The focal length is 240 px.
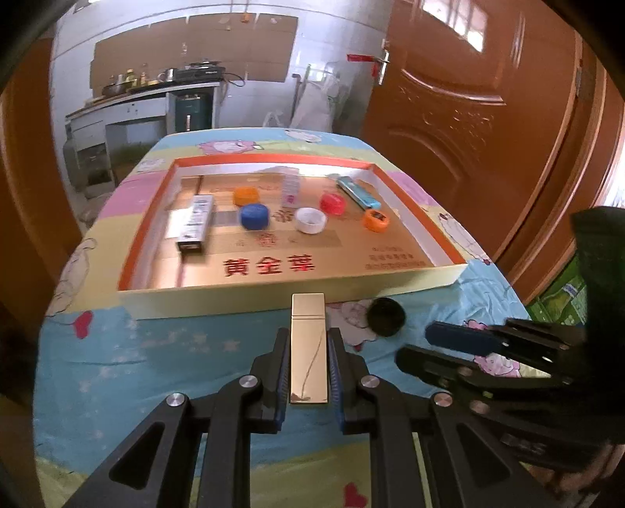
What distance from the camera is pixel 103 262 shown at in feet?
0.53

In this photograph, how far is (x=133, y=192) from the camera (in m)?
0.24

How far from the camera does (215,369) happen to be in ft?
0.43

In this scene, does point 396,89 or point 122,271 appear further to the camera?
point 396,89

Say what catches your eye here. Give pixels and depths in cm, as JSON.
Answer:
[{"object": "gold box", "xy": [308, 344], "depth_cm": 11.2}, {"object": "white-tiled wall", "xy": [250, 98], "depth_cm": 149.8}, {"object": "tray", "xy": [267, 298], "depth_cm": 15.7}]

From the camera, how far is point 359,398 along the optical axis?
0.243 ft

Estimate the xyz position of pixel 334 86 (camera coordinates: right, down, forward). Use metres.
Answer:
(0.145, -1.108, 1.100)

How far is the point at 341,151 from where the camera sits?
1.540 feet

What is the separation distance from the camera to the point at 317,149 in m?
0.44

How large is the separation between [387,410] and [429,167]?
0.79 m

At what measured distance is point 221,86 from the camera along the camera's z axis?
115.8cm

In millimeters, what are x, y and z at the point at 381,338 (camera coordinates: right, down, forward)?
(53, 48, 168)

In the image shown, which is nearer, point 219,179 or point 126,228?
point 126,228

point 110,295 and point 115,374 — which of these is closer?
point 115,374

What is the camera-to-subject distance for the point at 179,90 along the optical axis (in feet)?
3.27

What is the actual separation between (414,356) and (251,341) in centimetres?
10.3

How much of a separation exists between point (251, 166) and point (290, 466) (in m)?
0.33

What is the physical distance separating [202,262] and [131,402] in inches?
4.92
